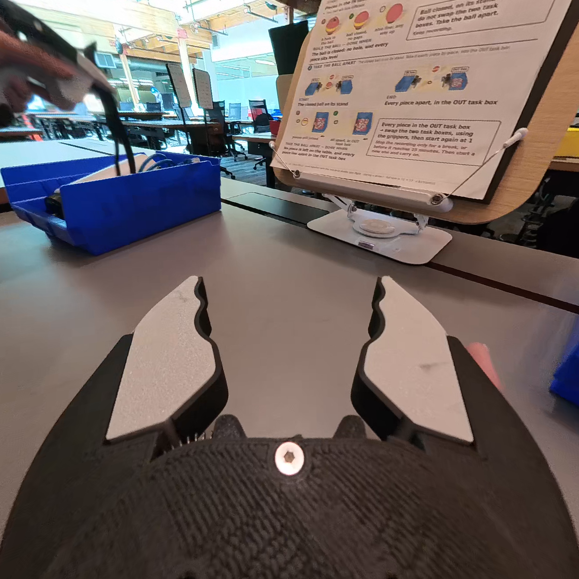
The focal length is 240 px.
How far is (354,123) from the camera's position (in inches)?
12.66

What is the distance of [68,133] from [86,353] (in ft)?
20.650

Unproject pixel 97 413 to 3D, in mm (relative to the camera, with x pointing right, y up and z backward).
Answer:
(-49, -31, -62)

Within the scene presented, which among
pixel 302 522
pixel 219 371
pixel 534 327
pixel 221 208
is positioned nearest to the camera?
pixel 302 522

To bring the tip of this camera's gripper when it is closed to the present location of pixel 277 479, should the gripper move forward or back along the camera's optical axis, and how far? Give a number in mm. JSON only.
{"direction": "back", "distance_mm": 98}

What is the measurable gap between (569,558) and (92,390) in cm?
10.7

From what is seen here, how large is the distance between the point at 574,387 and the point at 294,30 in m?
2.034

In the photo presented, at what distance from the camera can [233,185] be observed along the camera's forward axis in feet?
2.385

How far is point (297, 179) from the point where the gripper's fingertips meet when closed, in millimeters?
267

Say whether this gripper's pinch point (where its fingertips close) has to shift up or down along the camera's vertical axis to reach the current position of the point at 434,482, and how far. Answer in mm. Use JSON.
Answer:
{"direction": "down", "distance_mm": 45}

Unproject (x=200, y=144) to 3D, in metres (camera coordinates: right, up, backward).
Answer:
(-1.185, 1.916, -3.219)

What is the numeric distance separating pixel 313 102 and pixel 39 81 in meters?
0.349

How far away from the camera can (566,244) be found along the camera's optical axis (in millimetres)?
1378

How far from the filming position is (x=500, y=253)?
38.6 centimetres

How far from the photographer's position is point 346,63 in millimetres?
327

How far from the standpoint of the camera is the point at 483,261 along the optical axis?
1.203 feet

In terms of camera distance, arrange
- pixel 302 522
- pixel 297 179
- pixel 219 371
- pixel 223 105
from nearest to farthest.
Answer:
pixel 302 522
pixel 219 371
pixel 297 179
pixel 223 105

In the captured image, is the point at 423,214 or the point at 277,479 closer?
the point at 277,479

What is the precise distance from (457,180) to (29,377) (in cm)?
44.2

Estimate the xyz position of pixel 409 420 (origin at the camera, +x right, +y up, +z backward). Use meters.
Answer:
(0.030, -0.033, -0.061)

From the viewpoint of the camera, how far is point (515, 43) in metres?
0.239

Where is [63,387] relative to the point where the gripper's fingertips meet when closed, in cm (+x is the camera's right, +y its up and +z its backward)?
(-18.0, -8.6, -4.9)

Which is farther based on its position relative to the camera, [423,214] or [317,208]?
[317,208]

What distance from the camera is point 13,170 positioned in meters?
0.393

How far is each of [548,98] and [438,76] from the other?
4.17 inches

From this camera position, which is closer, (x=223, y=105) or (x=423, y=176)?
(x=423, y=176)

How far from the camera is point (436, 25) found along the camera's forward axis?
0.896ft
